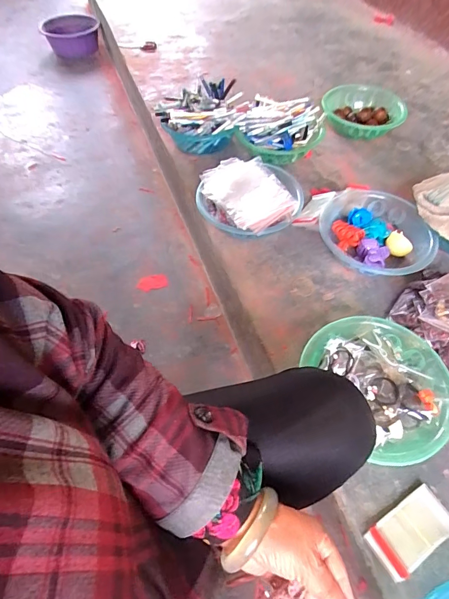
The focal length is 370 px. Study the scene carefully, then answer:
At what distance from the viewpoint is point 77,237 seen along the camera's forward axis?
3.673 ft

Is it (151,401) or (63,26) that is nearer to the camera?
(151,401)

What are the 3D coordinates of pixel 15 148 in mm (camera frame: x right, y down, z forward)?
(-826, -598, 1451)

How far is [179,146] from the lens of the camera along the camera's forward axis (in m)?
1.001

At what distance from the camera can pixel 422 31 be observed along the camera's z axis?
1493 mm

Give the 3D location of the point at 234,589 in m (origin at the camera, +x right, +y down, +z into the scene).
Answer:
(0.018, 0.505, 0.640)

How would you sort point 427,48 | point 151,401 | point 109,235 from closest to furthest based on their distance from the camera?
point 151,401, point 109,235, point 427,48

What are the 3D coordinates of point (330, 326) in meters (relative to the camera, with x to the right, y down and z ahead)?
(0.185, 0.047, 0.642)

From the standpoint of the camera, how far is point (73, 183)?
4.180ft

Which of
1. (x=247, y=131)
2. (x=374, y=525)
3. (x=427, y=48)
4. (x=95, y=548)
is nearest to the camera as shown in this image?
(x=95, y=548)

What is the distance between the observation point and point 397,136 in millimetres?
1035

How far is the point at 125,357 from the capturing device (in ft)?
1.064

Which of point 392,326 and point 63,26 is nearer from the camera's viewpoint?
point 392,326

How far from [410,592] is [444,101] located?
4.382 feet

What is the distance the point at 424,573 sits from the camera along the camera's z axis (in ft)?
1.660

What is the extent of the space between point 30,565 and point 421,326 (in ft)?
2.214

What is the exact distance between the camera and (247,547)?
0.996ft

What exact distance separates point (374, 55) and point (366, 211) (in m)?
0.854

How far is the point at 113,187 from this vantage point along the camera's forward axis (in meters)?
1.273

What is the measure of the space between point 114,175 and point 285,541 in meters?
1.246

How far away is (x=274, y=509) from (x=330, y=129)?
97.4 cm

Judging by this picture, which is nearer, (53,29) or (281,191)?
(281,191)

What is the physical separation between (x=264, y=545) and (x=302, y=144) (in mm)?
891
